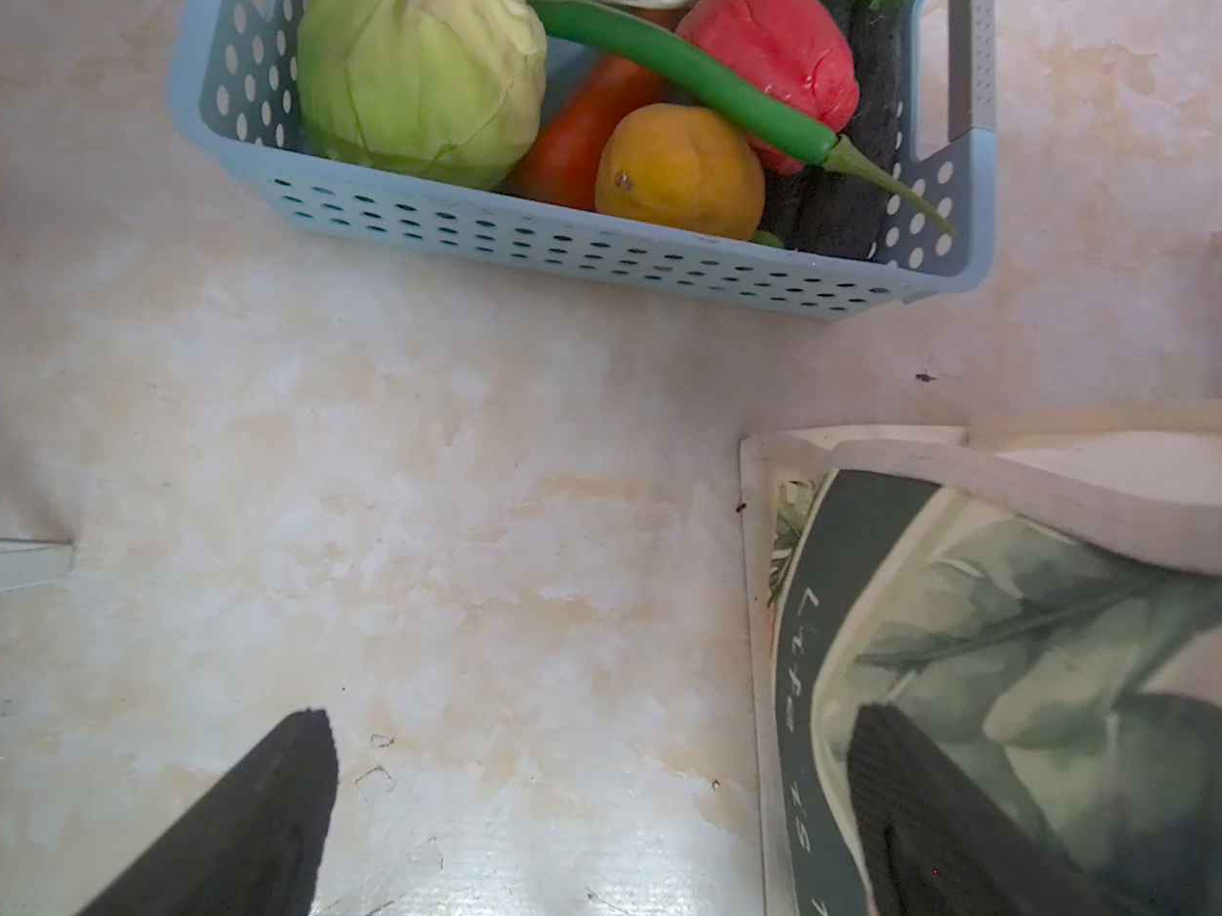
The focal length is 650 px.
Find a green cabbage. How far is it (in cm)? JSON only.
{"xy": [424, 44], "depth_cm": 21.7}
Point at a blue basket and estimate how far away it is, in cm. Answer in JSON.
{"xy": [237, 48], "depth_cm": 22.7}
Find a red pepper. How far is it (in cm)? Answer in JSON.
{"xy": [760, 24], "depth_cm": 25.7}
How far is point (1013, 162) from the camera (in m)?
0.36
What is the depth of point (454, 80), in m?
0.22
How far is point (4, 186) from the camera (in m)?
0.27
